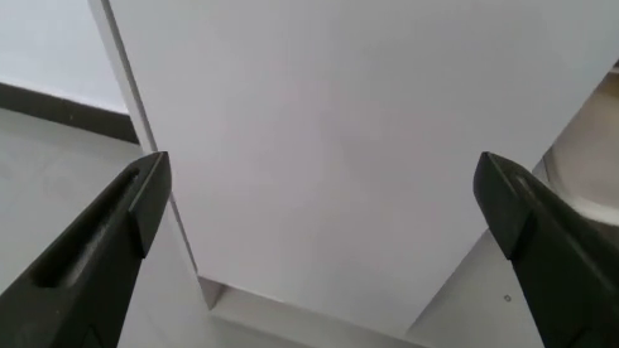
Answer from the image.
- Length of the straight line joining the point at (302, 341) and the point at (326, 146)? Report lengths in centimetres.
- It's about 42.0 centimeters.
- Is the separation between the point at (379, 3) and the camera under 46 centimeters? Write 1 for yes and 0 for no.
- 1
- From where the camera sits, does the point at (262, 46) lie nearer than the point at (326, 146)? Write 1 for yes and 0 for no.
- 1
- the point at (302, 341) further than 100 centimeters from cam
Write 1 for yes and 0 for no.
- 0
- The point at (291, 39) is less than 42 centimeters from camera, true? Write 1 for yes and 0 for no.
- 1
- I want to know how far the point at (130, 78) is from the camera. Report lengths in centimetres.
- I'd say 28.4 centimeters.
- what is distance of the point at (442, 165) to the camera
Report lengths in centimetres.
- Somewhere near 26.9 centimeters.
